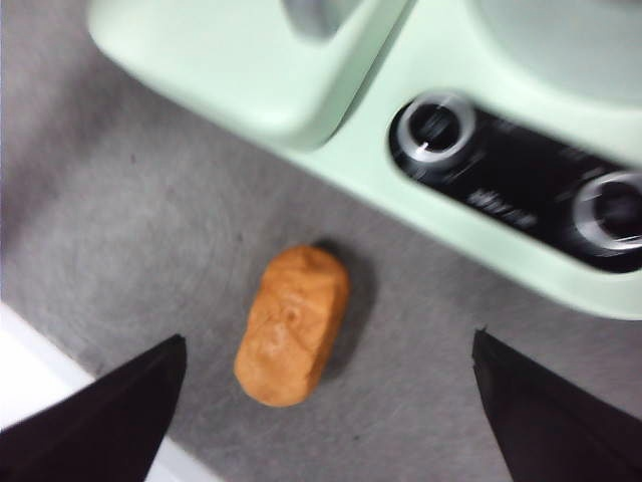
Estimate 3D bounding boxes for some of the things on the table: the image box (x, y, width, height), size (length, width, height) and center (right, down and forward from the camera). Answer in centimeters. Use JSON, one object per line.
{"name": "orange toy bread", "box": [234, 246, 115, 161], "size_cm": [8.8, 4.8, 5.0], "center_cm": [-1.1, 4.9, 27.0]}

